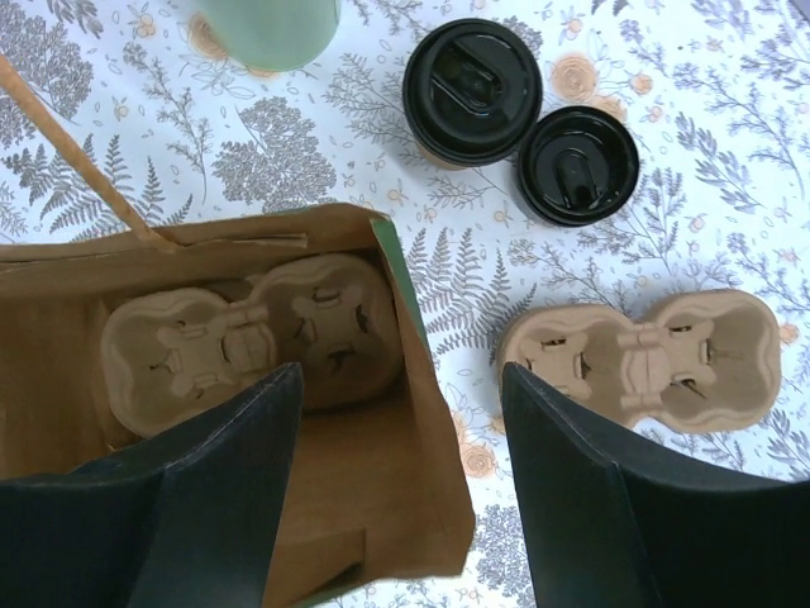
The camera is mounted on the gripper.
If this photo were flipped upside down, would the black lid at (577, 158) appear above the brown pulp cup carrier at (696, 367)?
Answer: no
Sweeping upward from the bottom border of the picture, would the brown pulp cup carrier at (696, 367) be reached before the black lid at (577, 158)?
Answer: yes
Suppose a hand presses on the camera-view right side of the brown pulp cup carrier at (696, 367) and shoves it sideways; will the brown pulp cup carrier at (696, 367) go toward the gripper or away from the gripper?
Answer: toward the gripper
